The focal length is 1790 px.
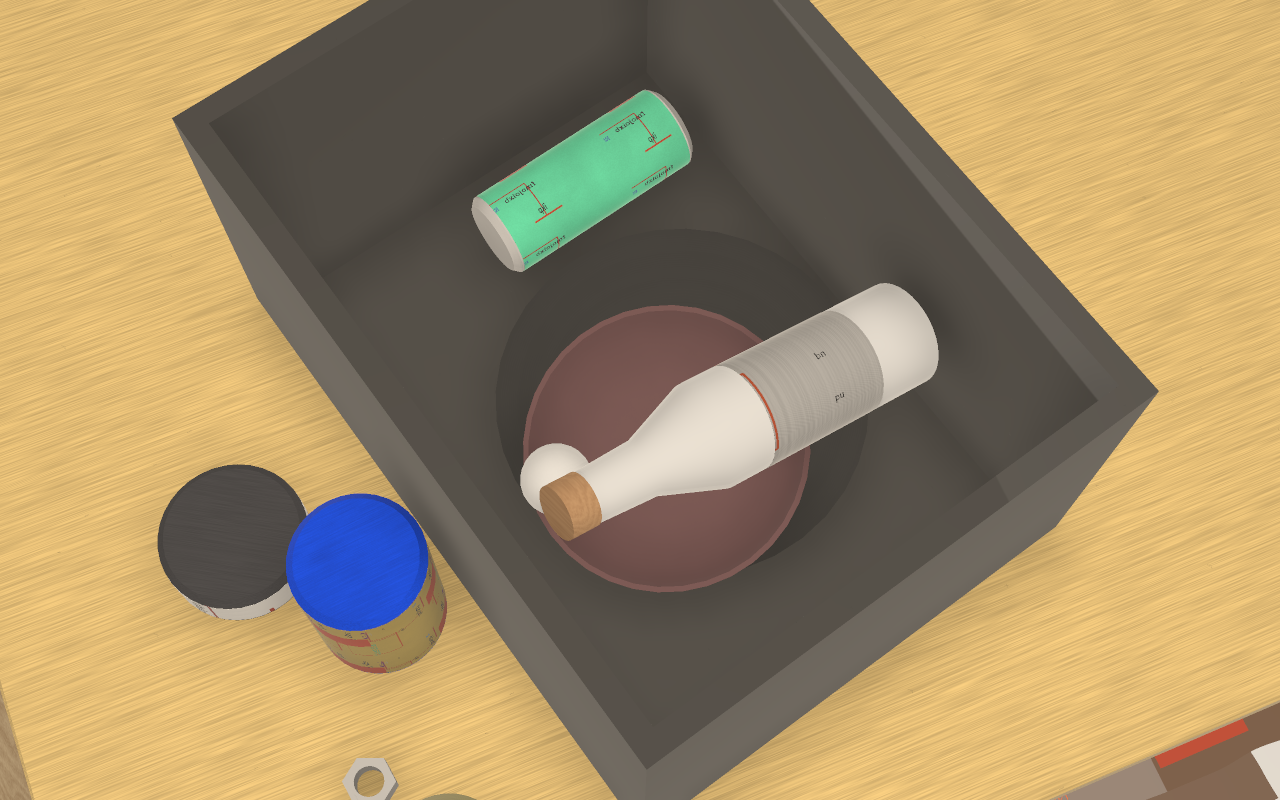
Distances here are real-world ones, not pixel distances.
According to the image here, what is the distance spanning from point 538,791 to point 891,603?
0.256m

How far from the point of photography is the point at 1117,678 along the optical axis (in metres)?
1.020

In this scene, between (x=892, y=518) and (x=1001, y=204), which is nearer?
(x=892, y=518)

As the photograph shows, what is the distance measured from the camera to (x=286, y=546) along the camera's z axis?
39.71 inches

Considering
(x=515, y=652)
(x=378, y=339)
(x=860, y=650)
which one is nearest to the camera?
(x=860, y=650)

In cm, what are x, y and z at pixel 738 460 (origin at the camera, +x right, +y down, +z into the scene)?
(5.0, 3.1, 90.9)

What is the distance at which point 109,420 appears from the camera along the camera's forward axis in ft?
3.518

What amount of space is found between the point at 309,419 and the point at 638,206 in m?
0.242

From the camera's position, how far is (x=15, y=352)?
1.088 metres

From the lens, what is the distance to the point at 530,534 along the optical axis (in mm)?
1045

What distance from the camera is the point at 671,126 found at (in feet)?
3.560

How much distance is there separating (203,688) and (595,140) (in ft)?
1.289

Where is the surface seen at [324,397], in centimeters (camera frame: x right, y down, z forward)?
(-19.0, -0.2, 107.8)

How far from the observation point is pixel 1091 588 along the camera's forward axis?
40.88 inches

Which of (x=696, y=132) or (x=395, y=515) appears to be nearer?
(x=395, y=515)

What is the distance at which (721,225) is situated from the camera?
111.7 centimetres

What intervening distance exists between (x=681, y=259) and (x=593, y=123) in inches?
3.89
